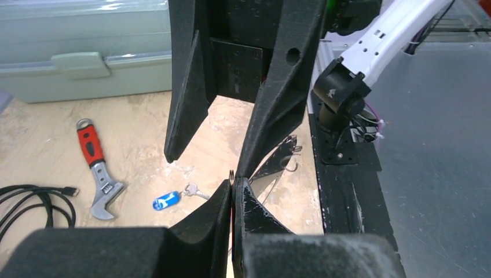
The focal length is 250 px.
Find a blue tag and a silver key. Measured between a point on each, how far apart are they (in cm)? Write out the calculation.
Blue tag: at (168, 200), depth ≈ 44.4 cm
Silver key: at (191, 191), depth ≈ 45.9 cm
Gap across the image ≈ 4.1 cm
Depth gap = 45.9 − 44.4 = 1.5 cm
Total distance = √(gap across the image² + depth gap²) = √(4.1² + 1.5²) = 4.4 cm
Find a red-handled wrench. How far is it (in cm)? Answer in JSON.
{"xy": [109, 188], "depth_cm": 44.9}
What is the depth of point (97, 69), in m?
0.496
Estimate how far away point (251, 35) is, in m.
0.159
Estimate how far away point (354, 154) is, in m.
0.490
